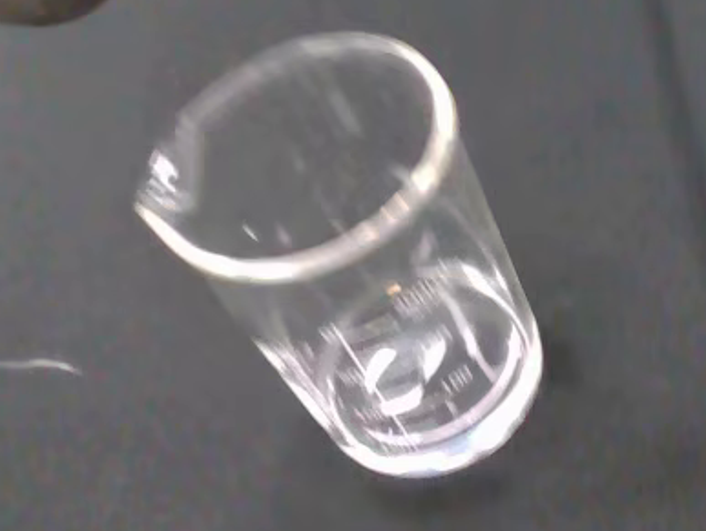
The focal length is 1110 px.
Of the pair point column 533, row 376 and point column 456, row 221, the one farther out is point column 533, row 376.
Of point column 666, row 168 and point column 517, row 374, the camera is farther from point column 666, row 168.
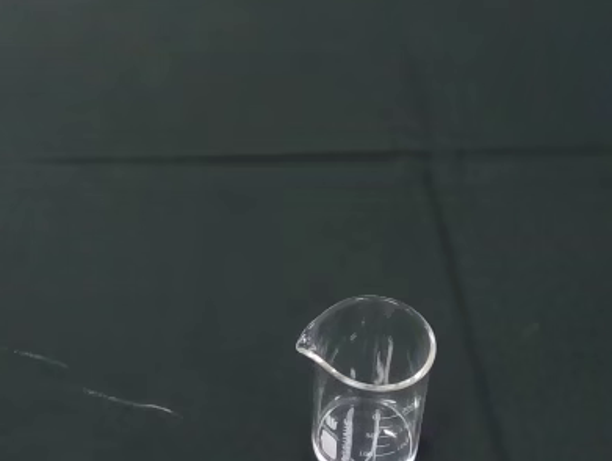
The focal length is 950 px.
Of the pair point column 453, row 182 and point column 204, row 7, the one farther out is point column 204, row 7.
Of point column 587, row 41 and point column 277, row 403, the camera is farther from point column 587, row 41.
